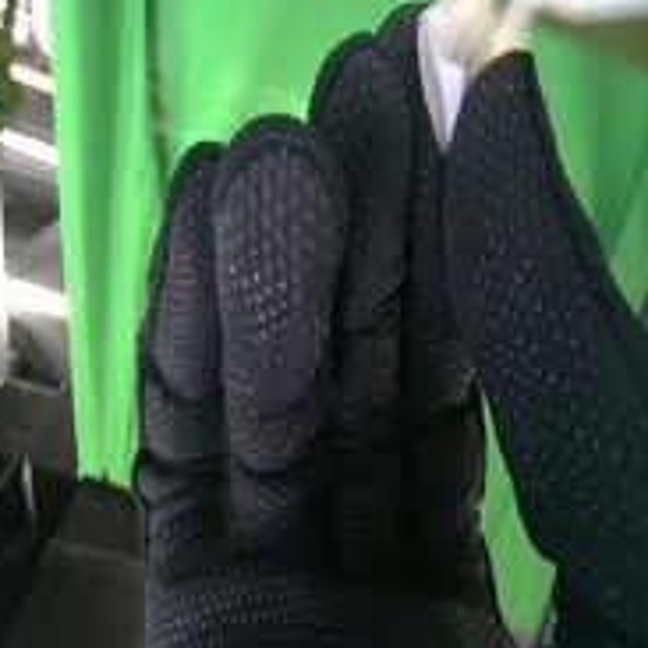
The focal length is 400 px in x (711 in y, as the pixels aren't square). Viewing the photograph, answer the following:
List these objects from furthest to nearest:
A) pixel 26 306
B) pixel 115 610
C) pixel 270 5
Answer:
pixel 26 306 → pixel 115 610 → pixel 270 5

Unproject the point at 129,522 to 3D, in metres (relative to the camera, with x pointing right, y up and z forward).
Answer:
(-1.128, -0.646, 2.276)

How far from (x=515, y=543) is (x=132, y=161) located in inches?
55.05

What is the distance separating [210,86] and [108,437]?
2.455 feet

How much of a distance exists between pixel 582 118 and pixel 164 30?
3.748 feet

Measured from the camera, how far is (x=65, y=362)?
2881mm

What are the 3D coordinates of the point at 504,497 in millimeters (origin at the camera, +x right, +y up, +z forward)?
(609, -330, 1348)

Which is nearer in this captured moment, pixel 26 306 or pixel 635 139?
pixel 635 139

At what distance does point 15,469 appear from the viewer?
234.1 cm

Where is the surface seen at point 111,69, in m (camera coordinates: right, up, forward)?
(-0.593, 0.400, 1.107)

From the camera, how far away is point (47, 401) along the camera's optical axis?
275.8cm

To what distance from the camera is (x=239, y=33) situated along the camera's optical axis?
1060 millimetres

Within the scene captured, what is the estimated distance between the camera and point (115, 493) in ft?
7.788

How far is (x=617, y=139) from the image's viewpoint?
110.1 centimetres

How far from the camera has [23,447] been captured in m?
2.496

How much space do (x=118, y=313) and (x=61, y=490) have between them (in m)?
1.643

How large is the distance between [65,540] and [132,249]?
145.3cm

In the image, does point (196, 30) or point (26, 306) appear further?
point (26, 306)

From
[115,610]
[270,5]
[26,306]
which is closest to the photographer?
[270,5]

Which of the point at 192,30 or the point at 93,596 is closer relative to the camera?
the point at 192,30

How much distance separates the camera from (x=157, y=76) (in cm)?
110.4

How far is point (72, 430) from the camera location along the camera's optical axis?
2.643 m

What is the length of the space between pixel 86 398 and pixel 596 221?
1.593 meters
